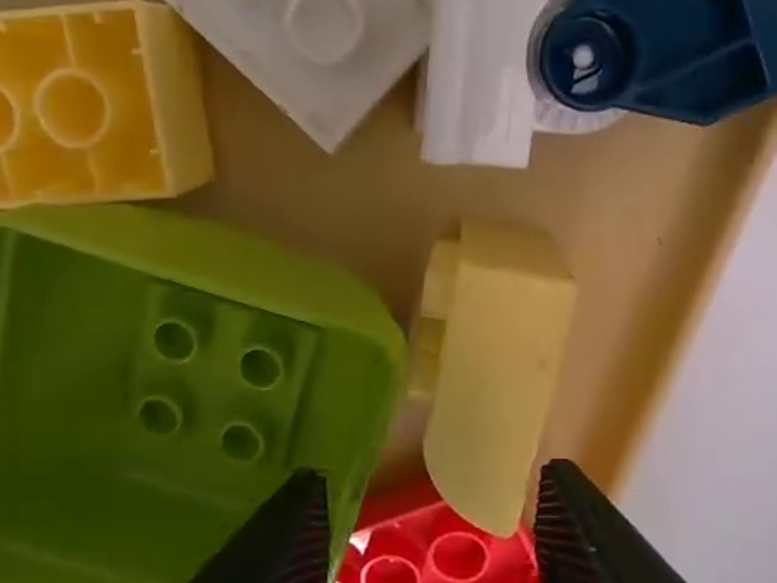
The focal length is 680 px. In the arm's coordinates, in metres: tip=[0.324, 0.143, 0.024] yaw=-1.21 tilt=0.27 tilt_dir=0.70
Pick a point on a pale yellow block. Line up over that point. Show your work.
Pale yellow block: at (502, 354)
Spot straight below the gripper: (445, 437)
Offset right in the picture ≈ 0.009 m
Offset up in the picture ≈ 0.016 m
Picture right, in the arm's axes = (cos(yaw), sin(yaw)) = (cos(-1.21), sin(-1.21)) = (0.353, -0.936)
Picture up, in the arm's axes = (-sin(yaw), cos(yaw)) = (0.936, 0.353)
Move = offset right × picture right + offset up × picture up = 0.009 × (0.353, -0.936) + 0.016 × (0.936, 0.353) = (0.018, -0.003) m
Target = tip + move = (0.324, 0.143) + (0.018, -0.003) = (0.342, 0.140) m
Length of the move = √(0.018² + (-0.003)²) = 0.018 m
Already lined up (within 0.02 m)? 0.018 < 0.02, so yes
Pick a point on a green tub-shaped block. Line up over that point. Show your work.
Green tub-shaped block: at (126, 407)
Spot straight below the gripper: (445, 437)
Offset right in the picture ≈ -0.062 m
Offset up in the picture ≈ -0.001 m
Picture right, in the arm's axes = (cos(yaw), sin(yaw)) = (cos(-1.21), sin(-1.21)) = (0.353, -0.936)
Picture up, in the arm's axes = (-sin(yaw), cos(yaw)) = (0.936, 0.353)
Move = offset right × picture right + offset up × picture up = -0.062 × (0.353, -0.936) + (-0.001) × (0.936, 0.353) = (-0.023, 0.058) m
Target = tip + move = (0.324, 0.143) + (-0.023, 0.058) = (0.301, 0.201) m
Length of the move = √((-0.023)² + 0.058²) = 0.062 m
Already lined up (within 0.02 m)? 0.062 ≥ 0.02, so no
